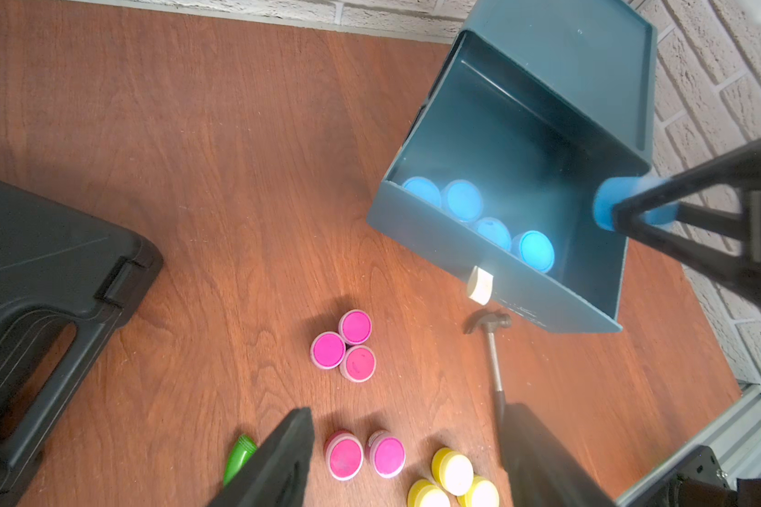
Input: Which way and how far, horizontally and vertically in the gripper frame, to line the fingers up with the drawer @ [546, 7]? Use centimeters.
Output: right by 12.0 cm / up by 13.7 cm
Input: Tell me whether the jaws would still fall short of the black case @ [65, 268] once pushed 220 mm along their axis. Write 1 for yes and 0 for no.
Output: 0
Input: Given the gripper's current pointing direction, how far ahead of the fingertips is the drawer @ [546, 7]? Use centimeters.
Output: 26.6 cm
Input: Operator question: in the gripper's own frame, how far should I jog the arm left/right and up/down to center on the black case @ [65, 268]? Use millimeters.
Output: left by 258 mm / down by 33 mm
